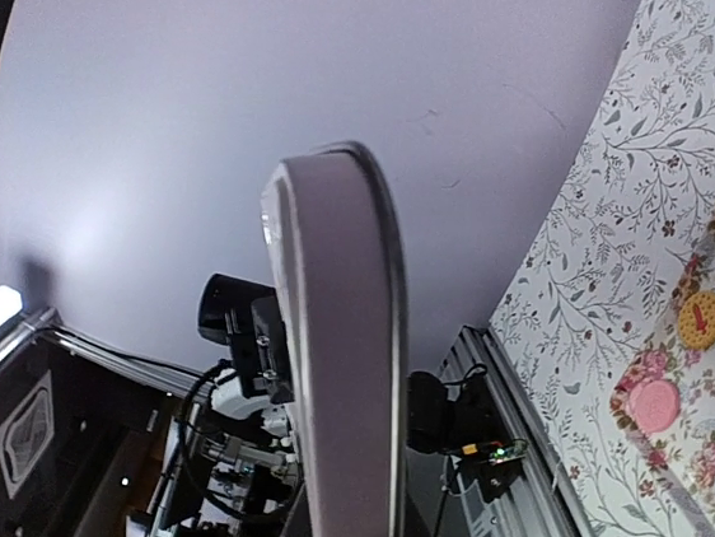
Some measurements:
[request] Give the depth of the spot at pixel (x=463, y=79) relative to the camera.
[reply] approximately 0.572 metres
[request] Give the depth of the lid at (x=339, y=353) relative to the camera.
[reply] approximately 0.055 metres
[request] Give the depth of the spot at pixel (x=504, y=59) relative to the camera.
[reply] approximately 0.560 metres
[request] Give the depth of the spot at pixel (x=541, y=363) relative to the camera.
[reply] approximately 0.480 metres
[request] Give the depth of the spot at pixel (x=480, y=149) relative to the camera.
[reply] approximately 0.614 metres
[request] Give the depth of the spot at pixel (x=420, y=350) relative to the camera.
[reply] approximately 0.743 metres
